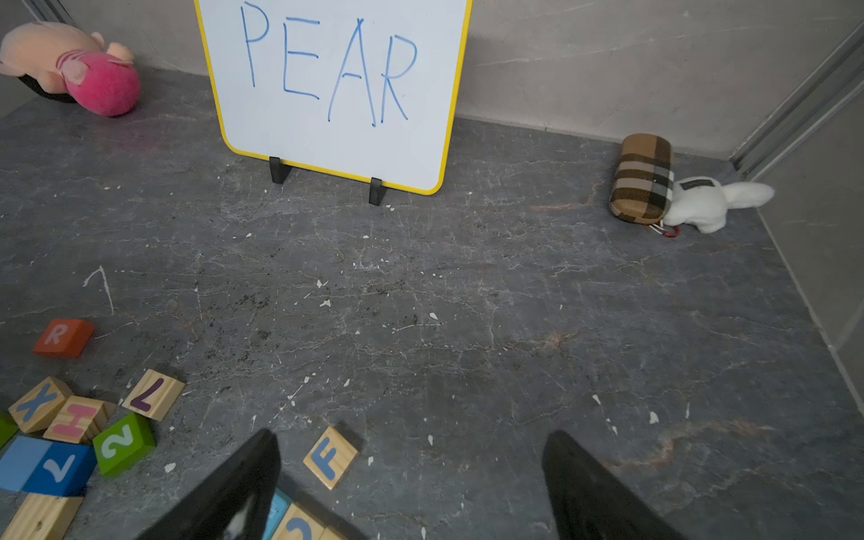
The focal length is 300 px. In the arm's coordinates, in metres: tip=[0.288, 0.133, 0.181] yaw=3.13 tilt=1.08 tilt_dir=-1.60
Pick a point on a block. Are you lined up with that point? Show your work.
Block: at (331, 456)
Spot straight below the gripper: (411, 476)
Offset right in the image: about -0.062 m
Offset up in the image: about 0.011 m
Image right, in the arm's axes = (cos(yaw), sin(yaw)) = (cos(3.13), sin(3.13)) = (-1.000, 0.012)
Image up, in the arm's axes = (-sin(yaw), cos(yaw)) = (-0.012, -1.000)
Move = offset right * image right + offset up * image up = -0.062 * (-1.000, 0.012) + 0.011 * (-0.012, -1.000) = (0.062, -0.012) m
Goal = tip + move = (0.288, 0.133) + (0.062, -0.012) = (0.350, 0.121) m
Length of the move = sqrt(0.062^2 + (-0.012)^2) = 0.063 m
Lined up (within 0.02 m)? 0.063 >= 0.02, so no
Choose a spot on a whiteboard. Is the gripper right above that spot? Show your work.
Whiteboard: at (334, 77)
Spot straight below the gripper: (411, 476)
Offset right in the image: about -0.092 m
Offset up in the image: about 0.340 m
Image right, in the arm's axes = (cos(yaw), sin(yaw)) = (cos(3.13), sin(3.13)) = (-1.000, 0.012)
Image up, in the arm's axes = (-sin(yaw), cos(yaw)) = (-0.012, -1.000)
Move = offset right * image right + offset up * image up = -0.092 * (-1.000, 0.012) + 0.340 * (-0.012, -1.000) = (0.088, -0.341) m
Goal = tip + move = (0.288, 0.133) + (0.088, -0.341) = (0.376, -0.208) m
Length of the move = sqrt(0.088^2 + (-0.341)^2) = 0.352 m
Lined up (within 0.02 m)? 0.352 >= 0.02, so no
